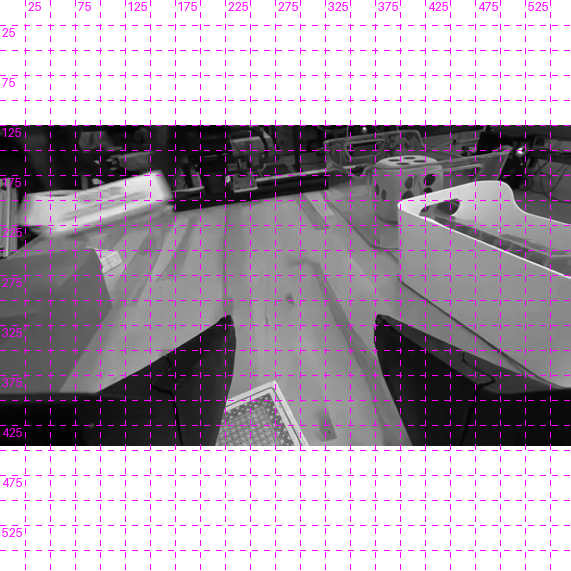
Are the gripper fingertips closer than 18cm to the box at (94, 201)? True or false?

True.

